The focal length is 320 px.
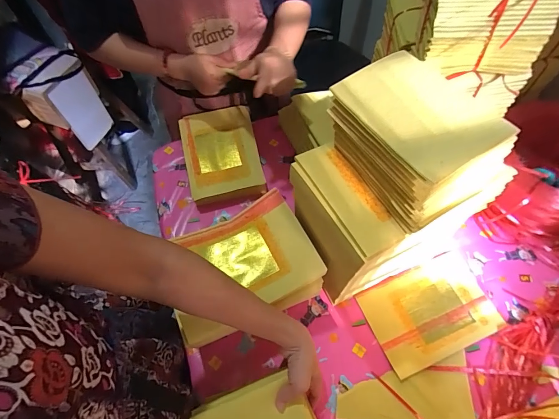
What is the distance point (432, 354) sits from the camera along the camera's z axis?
57.2 centimetres

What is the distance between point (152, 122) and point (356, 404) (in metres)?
1.819

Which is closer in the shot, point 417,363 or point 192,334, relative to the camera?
point 192,334

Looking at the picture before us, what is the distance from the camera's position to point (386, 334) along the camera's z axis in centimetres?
59.1

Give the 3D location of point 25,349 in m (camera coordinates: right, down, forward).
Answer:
(-0.159, 0.088, 0.203)

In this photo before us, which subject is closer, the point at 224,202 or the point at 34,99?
the point at 224,202

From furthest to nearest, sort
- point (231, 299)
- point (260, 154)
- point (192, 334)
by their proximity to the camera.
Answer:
point (260, 154) → point (192, 334) → point (231, 299)

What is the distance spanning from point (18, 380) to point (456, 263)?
0.687 metres

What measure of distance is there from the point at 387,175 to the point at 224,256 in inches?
11.40

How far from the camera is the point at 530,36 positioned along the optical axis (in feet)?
1.503

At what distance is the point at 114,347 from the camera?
1.039 ft

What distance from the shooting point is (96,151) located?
4.787ft

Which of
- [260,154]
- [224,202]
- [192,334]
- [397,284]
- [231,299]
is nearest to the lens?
[231,299]

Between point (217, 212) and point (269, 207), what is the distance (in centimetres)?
21.4

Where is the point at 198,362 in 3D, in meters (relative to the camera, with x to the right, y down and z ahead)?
(-0.145, 0.272, 0.577)

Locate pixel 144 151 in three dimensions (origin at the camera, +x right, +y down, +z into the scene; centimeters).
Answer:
(-72.4, -31.0, 173.1)

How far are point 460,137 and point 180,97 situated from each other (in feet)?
2.210

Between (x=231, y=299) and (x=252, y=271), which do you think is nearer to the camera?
(x=231, y=299)

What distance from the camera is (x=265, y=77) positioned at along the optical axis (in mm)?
566

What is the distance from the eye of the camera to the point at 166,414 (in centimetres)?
41.8

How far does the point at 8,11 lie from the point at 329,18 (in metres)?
1.333

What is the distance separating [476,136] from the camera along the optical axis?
30.5 cm

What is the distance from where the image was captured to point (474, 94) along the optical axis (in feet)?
1.782
